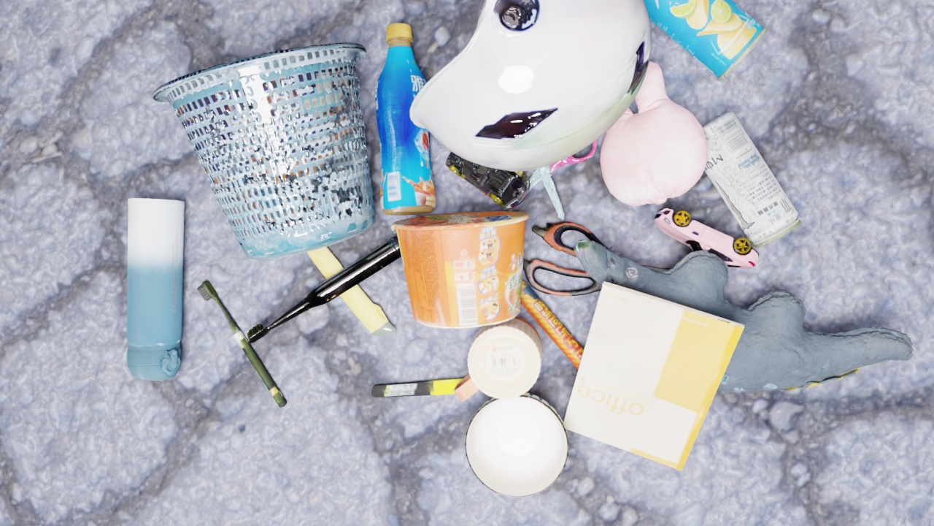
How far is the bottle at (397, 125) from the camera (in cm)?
78.2
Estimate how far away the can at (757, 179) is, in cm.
74.7
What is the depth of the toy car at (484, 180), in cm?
78.7
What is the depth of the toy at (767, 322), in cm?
72.9
